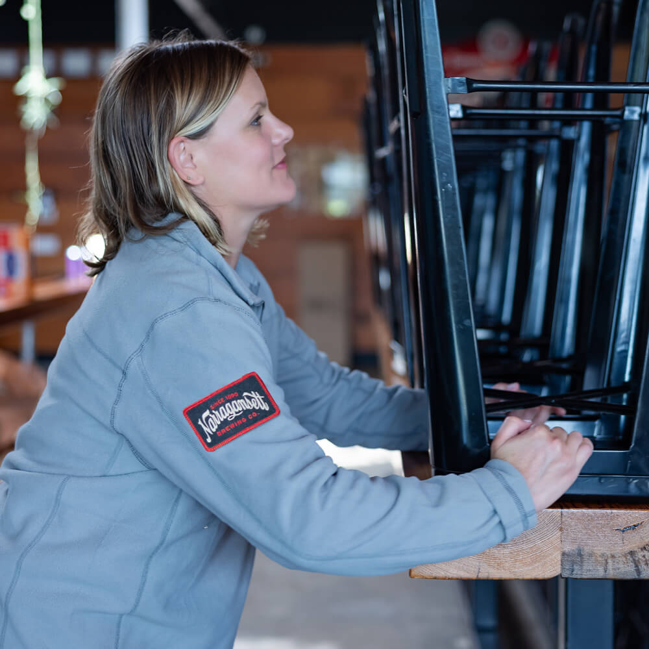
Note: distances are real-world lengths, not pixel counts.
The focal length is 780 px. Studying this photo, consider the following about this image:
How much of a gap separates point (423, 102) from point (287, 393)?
0.66 meters

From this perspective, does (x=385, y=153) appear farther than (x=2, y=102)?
No

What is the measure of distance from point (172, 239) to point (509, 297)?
1.15m

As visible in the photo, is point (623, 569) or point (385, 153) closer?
point (623, 569)

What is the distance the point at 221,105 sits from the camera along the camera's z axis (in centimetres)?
102

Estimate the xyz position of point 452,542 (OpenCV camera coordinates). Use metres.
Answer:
(0.12, 0.21, 0.75)

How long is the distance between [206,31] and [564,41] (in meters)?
6.29

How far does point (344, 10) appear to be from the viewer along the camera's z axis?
6.50 m

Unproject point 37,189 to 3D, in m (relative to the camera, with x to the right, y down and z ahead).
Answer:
(-2.55, -1.19, 6.96)

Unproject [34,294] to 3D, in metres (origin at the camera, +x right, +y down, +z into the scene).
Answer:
(-1.30, -0.13, 3.51)

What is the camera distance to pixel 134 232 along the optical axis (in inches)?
39.5

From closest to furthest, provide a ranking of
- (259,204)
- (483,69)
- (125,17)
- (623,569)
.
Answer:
1. (623,569)
2. (259,204)
3. (125,17)
4. (483,69)

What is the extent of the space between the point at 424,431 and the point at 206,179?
49 cm

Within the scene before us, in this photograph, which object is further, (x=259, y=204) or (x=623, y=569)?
(x=259, y=204)

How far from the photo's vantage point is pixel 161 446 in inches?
32.8

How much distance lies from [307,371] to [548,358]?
1.28 feet

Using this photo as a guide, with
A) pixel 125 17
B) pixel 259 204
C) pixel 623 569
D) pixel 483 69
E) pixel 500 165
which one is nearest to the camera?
pixel 623 569

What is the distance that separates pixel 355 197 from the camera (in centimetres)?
739

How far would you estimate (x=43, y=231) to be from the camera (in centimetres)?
741

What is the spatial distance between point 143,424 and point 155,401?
0.03 metres

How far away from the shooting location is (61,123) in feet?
23.9

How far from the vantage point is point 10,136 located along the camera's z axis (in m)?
7.29

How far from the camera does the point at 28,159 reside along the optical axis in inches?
282
